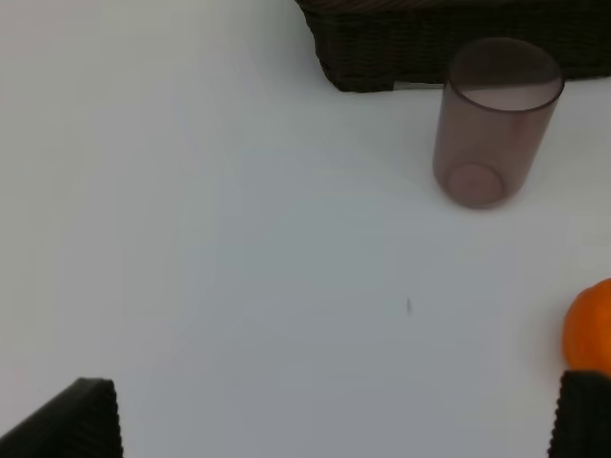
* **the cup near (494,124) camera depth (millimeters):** 397
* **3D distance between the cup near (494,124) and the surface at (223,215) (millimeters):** 192
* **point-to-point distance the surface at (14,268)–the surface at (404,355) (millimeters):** 259
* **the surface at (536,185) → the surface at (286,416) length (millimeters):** 246
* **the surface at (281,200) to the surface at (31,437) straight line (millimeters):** 394
